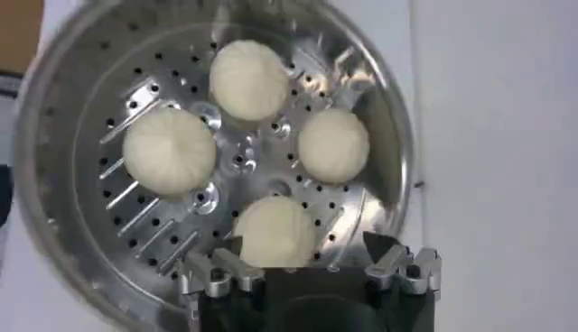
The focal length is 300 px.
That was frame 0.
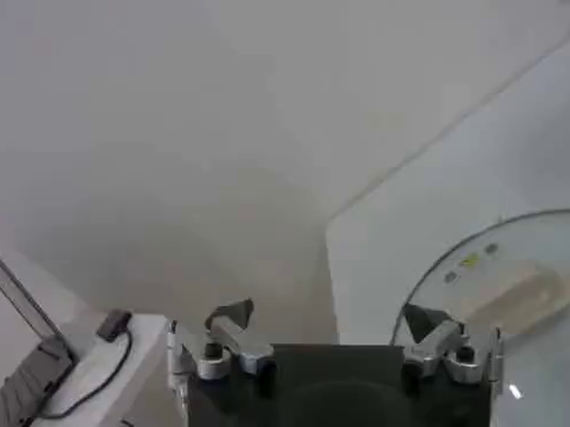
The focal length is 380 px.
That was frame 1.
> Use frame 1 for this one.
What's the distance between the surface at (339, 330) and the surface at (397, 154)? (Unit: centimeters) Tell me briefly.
Close to 34.8 centimeters.
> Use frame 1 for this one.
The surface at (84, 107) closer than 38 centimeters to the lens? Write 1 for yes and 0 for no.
0
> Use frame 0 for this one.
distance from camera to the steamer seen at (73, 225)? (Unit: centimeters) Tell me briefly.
Somewhere near 22.5 centimeters.
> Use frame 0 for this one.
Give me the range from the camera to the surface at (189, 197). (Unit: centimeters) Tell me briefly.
The surface at (189, 197) sits about 26.9 centimeters away.
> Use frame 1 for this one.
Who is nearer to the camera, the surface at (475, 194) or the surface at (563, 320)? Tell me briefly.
The surface at (563, 320) is nearer the lens.
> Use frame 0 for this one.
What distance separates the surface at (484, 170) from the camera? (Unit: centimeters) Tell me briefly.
It's roughly 48.6 centimeters from the lens.
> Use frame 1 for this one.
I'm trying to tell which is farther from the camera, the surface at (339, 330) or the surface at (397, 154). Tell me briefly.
The surface at (397, 154) sits farther back.
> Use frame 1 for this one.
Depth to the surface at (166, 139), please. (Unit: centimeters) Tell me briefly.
The camera is 70.4 centimeters from the surface at (166, 139).
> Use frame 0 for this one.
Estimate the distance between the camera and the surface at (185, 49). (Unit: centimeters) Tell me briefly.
The depth is 29.2 centimeters.
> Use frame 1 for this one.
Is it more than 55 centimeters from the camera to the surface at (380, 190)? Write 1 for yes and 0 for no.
1
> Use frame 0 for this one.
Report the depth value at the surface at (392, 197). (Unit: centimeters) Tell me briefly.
It's about 27.4 centimeters away.
